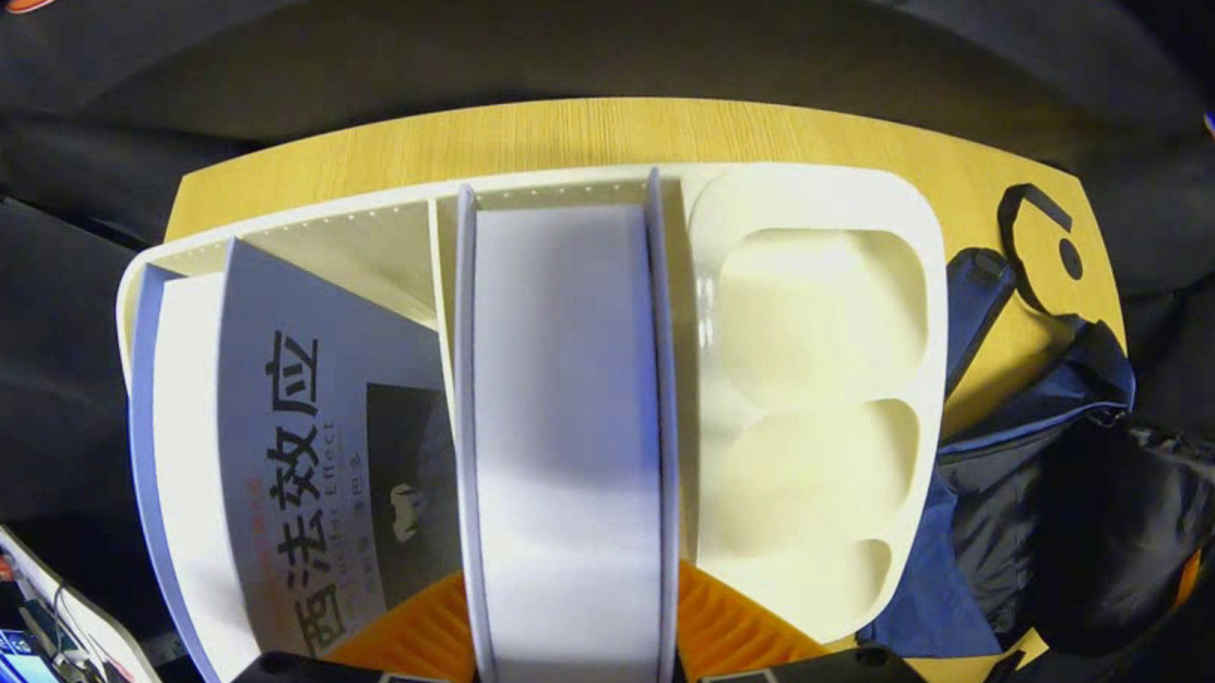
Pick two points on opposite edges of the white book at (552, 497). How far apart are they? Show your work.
Real size ≈ 4.2 cm
Edges: (464, 500), (675, 493)
Size in pixels = sqrt((675 - 464)^2 + (500 - 493)^2) = 211 px
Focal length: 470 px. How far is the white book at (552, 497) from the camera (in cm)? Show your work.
Depth = focal length * real size / size in pixels = 470 * 4.2 / 211 = 9.4 cm
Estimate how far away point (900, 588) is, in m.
0.25
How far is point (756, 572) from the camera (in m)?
0.15
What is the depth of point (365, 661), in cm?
7.2
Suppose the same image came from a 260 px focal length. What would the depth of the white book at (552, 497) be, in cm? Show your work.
Depth = focal length * real size / size in pixels = 260 * 4.2 / 211 = 5.2 cm
